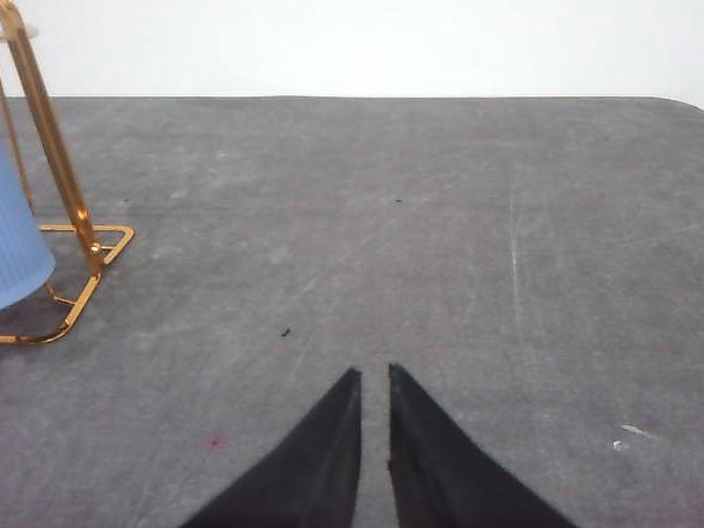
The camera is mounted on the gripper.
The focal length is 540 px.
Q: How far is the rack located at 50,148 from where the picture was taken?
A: 12.2 inches
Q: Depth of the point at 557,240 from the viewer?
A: 15.4 inches
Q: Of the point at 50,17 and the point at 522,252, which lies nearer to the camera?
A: the point at 522,252
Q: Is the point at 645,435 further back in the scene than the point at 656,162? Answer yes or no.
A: no
